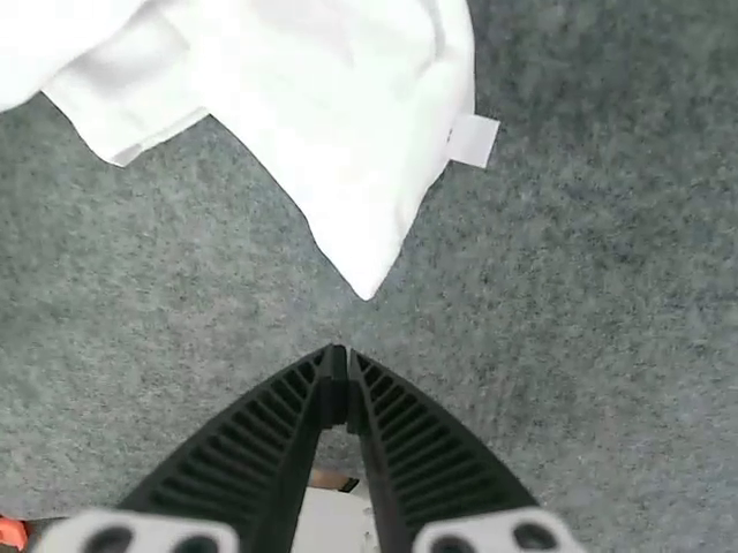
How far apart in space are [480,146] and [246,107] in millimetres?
87

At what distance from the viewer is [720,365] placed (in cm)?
23.4

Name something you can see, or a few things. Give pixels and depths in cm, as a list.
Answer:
- small label (473, 141): 19.4 cm

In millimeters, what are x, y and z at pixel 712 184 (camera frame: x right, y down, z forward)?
(127, -35, 200)

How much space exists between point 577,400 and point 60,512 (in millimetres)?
277

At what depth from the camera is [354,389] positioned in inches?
4.77

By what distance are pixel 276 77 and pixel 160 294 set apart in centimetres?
10.6

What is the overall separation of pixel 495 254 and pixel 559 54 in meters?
0.08

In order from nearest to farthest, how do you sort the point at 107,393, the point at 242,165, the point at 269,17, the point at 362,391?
the point at 362,391 < the point at 269,17 < the point at 242,165 < the point at 107,393

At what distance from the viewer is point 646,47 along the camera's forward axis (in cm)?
18.0

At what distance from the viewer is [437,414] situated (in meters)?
0.11

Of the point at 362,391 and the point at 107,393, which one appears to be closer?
the point at 362,391

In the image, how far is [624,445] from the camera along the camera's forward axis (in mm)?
254

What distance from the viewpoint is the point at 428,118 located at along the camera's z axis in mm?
184

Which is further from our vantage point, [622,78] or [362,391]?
[622,78]

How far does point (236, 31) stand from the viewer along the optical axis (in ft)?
0.58

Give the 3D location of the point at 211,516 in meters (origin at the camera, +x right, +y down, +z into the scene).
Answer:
(-0.026, 0.037, 0.080)

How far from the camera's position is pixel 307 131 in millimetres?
189
